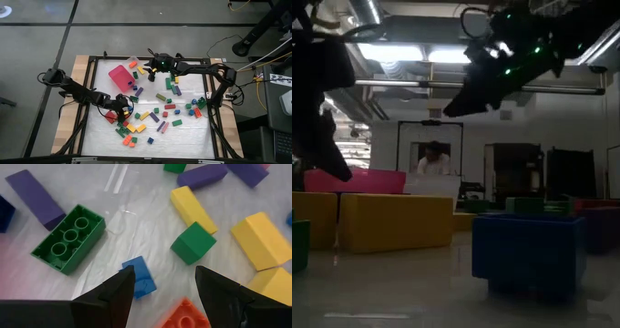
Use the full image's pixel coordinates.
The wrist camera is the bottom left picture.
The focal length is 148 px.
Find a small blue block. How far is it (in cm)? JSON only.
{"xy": [140, 275], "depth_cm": 12.4}
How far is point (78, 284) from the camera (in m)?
0.145
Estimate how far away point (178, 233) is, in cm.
18.3
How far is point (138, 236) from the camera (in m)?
0.174
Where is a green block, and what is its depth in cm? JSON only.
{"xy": [194, 242], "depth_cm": 14.7}
